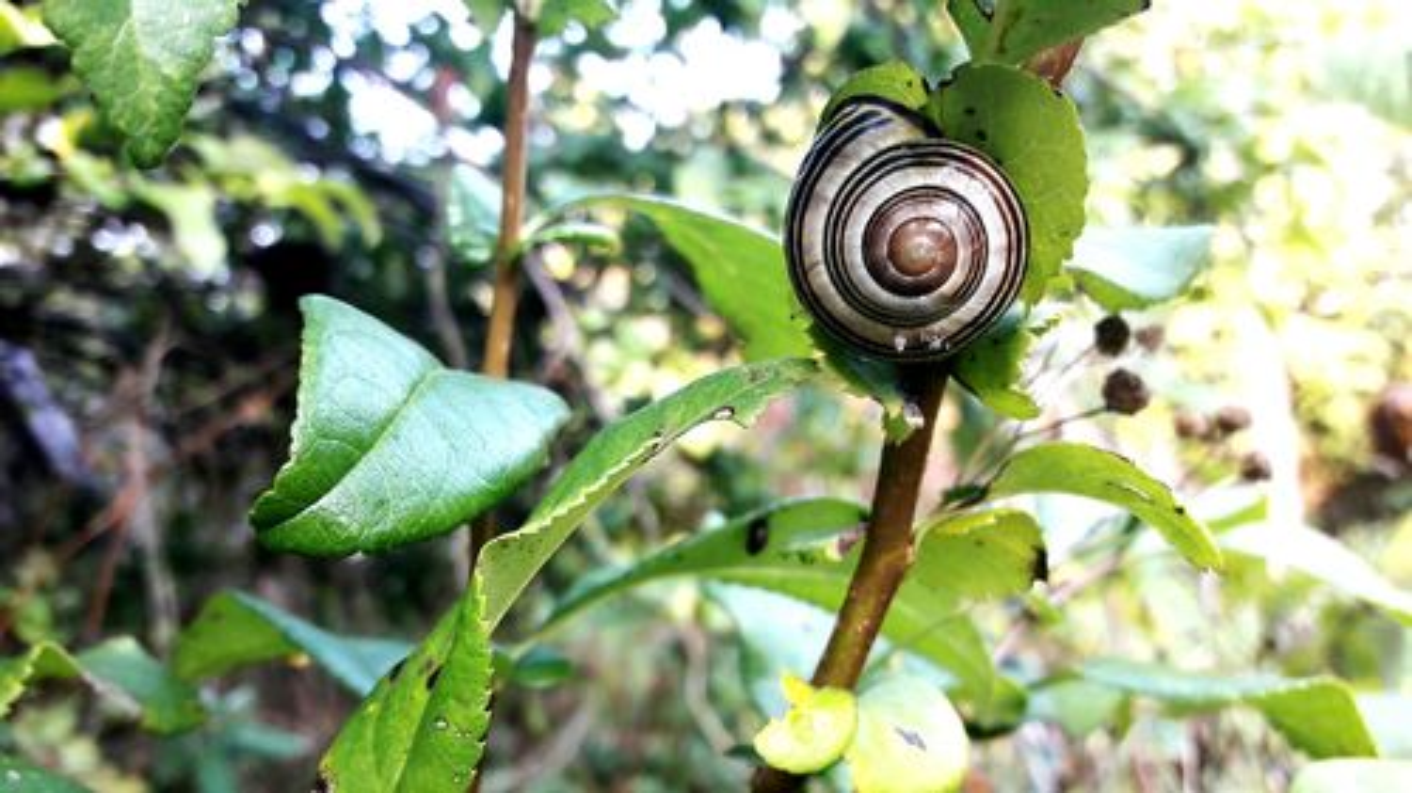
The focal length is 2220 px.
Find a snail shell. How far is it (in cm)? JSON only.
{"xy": [902, 235], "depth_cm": 18.9}
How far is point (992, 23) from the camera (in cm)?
18.8
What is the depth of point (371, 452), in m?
0.189
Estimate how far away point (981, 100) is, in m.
0.185
